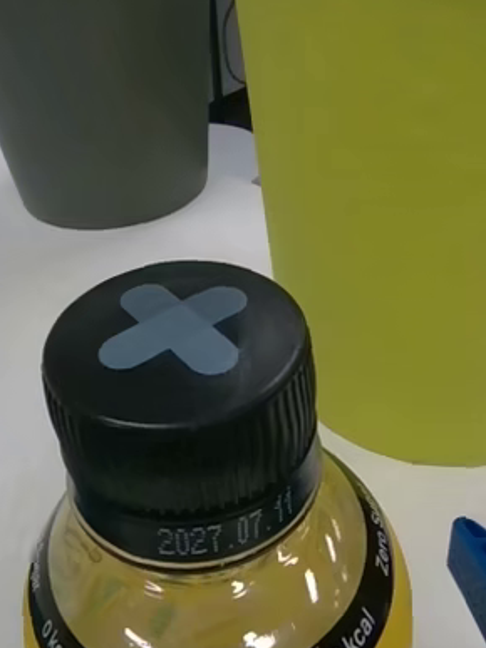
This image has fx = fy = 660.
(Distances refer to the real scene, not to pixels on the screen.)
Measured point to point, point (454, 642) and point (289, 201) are 18.0 cm apart.
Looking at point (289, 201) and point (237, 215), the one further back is point (237, 215).
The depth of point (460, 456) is 30.4 cm.
